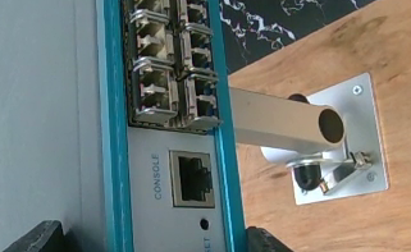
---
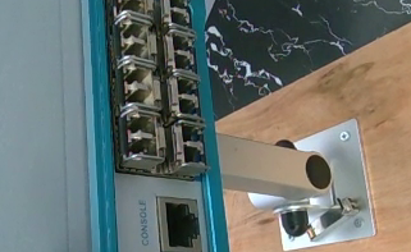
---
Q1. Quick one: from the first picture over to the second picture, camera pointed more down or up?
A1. up

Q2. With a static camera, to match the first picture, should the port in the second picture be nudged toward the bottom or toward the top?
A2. toward the top

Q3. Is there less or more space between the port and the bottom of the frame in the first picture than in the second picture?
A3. more

